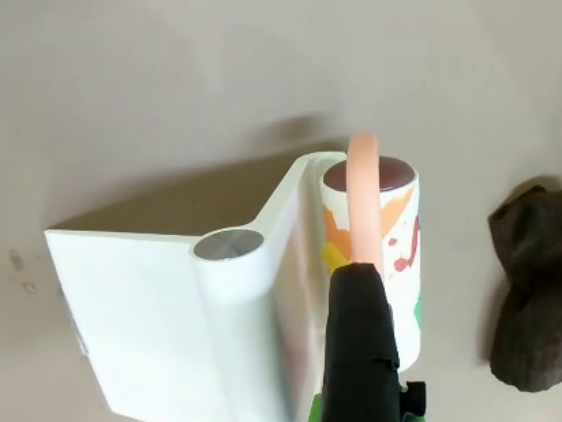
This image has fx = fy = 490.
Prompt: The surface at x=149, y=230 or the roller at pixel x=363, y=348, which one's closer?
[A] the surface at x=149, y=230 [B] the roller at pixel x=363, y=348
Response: [B]

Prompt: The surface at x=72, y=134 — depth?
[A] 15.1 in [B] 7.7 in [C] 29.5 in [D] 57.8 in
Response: [B]

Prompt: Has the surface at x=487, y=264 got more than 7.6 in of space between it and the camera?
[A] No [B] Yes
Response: [B]

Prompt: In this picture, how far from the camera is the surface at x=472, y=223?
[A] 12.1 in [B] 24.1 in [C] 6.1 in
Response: [A]

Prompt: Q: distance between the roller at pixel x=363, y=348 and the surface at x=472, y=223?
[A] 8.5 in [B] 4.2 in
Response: [A]

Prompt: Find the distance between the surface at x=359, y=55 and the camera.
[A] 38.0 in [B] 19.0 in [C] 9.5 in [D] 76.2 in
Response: [C]

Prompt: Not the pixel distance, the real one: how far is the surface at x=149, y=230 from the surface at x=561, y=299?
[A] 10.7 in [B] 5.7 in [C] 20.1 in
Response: [A]

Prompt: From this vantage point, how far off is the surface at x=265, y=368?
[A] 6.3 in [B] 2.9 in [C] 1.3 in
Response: [A]

